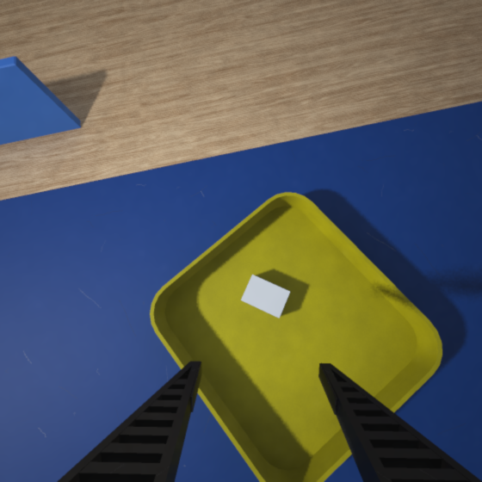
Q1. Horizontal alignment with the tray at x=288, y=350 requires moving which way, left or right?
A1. right

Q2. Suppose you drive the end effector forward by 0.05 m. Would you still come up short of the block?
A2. Yes

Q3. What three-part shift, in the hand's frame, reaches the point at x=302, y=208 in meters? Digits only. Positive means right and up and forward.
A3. [0.052, 0.081, 0.143]

